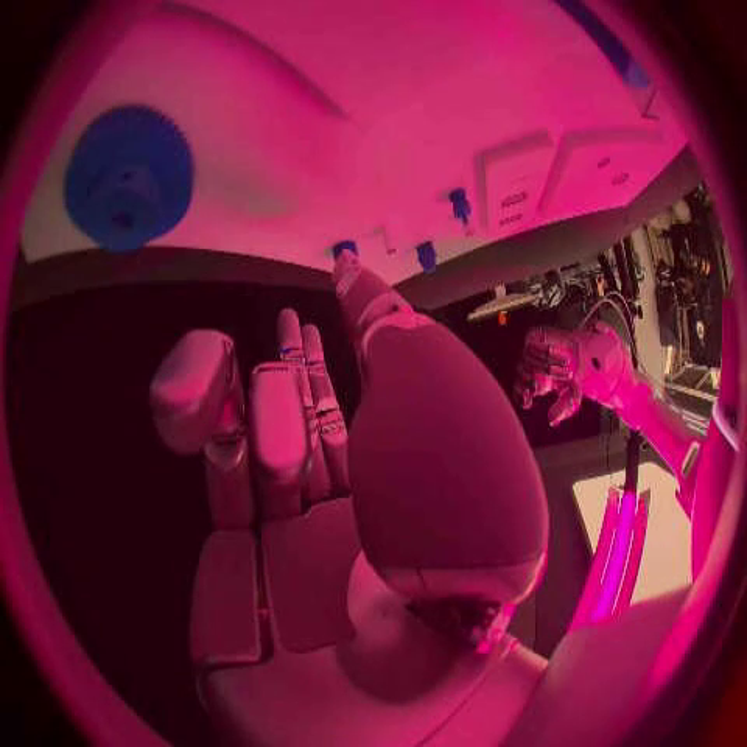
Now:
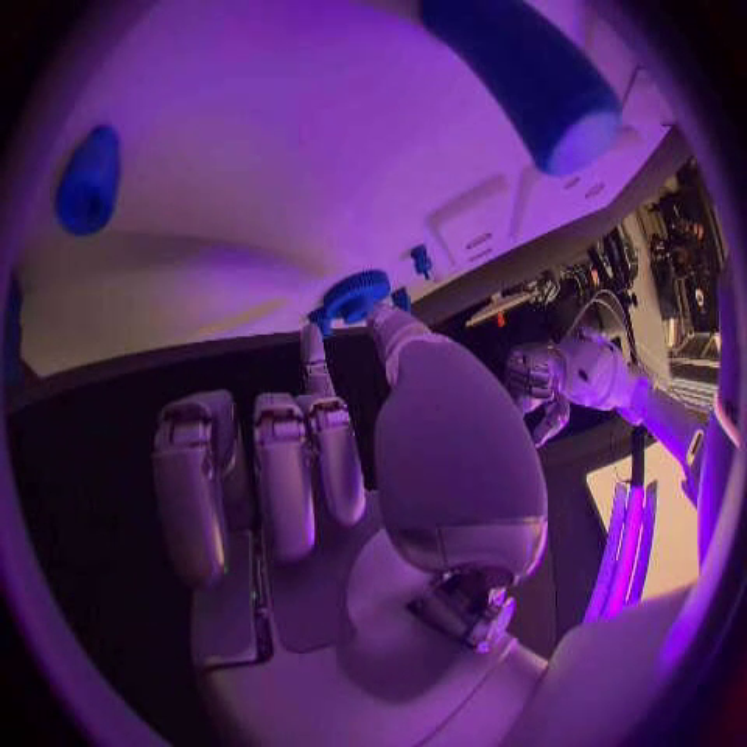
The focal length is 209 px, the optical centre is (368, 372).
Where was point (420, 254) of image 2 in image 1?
[459, 198]
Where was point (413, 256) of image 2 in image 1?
[451, 198]
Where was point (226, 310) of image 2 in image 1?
[249, 210]
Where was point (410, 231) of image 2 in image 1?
[457, 165]
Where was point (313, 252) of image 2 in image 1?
[362, 155]
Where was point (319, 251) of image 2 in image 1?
[369, 156]
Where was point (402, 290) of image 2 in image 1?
[428, 244]
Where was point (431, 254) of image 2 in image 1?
[470, 200]
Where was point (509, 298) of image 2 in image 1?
[513, 296]
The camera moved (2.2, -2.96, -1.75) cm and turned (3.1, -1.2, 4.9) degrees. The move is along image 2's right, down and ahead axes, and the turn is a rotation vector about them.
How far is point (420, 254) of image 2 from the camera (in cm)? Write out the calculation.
Same point in image 1: (459, 198)
Lens distortion: too large to triangulate
Estimated depth ~ 14.7 cm
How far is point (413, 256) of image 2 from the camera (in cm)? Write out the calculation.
Same point in image 1: (451, 198)
Lens distortion: too large to triangulate
Estimated depth ~ 15.0 cm
